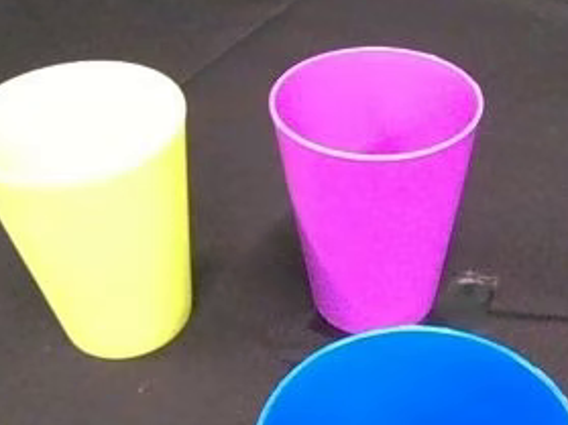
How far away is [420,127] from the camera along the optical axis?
273 millimetres

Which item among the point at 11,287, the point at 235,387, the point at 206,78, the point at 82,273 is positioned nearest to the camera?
the point at 82,273

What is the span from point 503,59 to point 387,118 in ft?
0.556

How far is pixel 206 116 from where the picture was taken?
39.2 cm

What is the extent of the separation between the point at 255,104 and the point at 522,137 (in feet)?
0.422

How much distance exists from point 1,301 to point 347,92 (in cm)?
14.7

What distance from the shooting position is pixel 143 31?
1.523ft

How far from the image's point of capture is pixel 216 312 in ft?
0.958

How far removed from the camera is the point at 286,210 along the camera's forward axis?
0.335 metres

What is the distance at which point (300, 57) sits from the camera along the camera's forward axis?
432mm

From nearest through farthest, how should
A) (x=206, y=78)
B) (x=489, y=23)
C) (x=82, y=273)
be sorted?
1. (x=82, y=273)
2. (x=206, y=78)
3. (x=489, y=23)

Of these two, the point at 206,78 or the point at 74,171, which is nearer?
the point at 74,171

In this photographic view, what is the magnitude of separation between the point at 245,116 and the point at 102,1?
6.22 inches

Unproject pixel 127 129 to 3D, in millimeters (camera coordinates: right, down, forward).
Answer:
(-50, -27, 271)

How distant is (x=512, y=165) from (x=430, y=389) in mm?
200

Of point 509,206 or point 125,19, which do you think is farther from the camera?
point 125,19

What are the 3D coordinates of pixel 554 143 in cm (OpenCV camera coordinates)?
(12.4, -3.2, 36.0)

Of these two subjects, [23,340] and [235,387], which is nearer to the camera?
[235,387]

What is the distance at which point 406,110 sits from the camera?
273 millimetres

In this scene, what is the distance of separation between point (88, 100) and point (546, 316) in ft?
0.565

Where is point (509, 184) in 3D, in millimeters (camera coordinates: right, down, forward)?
(97, -12, 339)

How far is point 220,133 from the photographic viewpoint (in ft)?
1.249

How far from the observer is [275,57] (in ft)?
1.421
